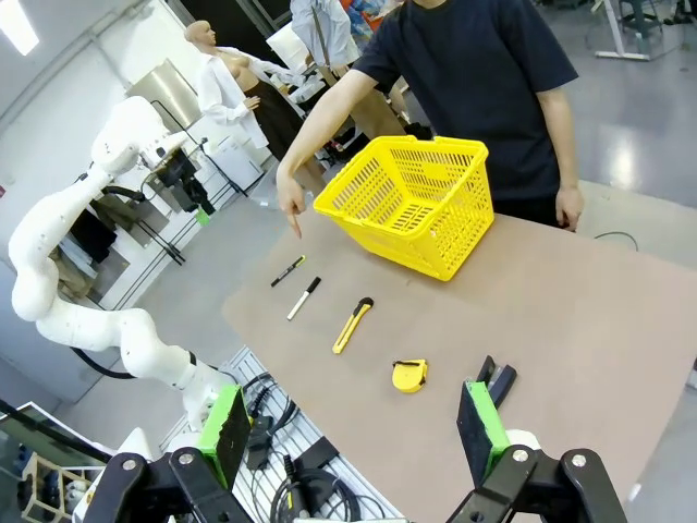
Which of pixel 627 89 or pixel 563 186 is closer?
pixel 563 186

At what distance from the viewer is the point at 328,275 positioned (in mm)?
1027

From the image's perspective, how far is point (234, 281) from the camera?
124.11 inches

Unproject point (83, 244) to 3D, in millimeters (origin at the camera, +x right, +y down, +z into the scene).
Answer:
(-2848, -287, 3582)

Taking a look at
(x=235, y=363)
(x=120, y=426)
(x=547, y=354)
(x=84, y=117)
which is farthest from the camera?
(x=84, y=117)

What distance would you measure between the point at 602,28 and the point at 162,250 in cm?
526.0

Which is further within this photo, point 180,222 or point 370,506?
point 180,222

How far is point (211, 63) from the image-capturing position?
213.6cm

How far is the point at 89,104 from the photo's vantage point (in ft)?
10.928

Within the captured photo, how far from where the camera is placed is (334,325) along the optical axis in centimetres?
89.8

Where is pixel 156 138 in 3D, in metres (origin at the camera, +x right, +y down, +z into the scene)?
(-0.407, -0.281, 0.739)

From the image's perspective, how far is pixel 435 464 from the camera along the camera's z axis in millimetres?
567

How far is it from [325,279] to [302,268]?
11.8 cm

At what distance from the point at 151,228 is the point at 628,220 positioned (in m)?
4.385

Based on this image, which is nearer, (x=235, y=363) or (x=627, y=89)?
(x=235, y=363)

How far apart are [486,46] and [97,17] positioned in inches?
172.24

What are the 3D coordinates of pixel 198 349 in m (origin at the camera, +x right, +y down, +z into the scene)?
(-1.137, 0.591, 2.822)

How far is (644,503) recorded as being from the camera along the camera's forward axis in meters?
0.789

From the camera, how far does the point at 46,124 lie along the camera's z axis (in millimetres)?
3109

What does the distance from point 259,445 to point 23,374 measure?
13.268ft

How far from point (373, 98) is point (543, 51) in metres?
1.648

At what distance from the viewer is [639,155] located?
172.3cm

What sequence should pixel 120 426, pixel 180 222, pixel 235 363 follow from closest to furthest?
pixel 235 363 < pixel 120 426 < pixel 180 222
